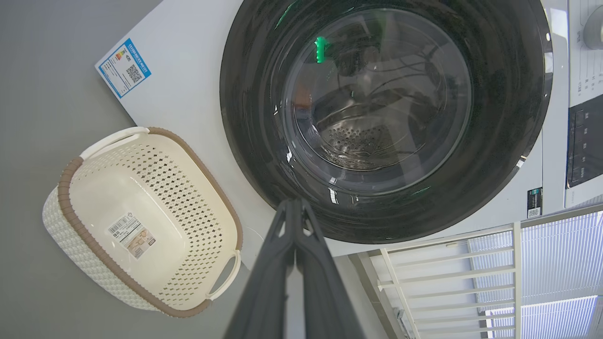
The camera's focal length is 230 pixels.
Looking at the picture, what's the actual width of the basket at column 141, row 220 in centimetres?
Answer: 29.1 centimetres
Is the washing machine at column 378, row 107 nearer to the camera than the basket at column 141, row 220, or the other way round?
Answer: the washing machine
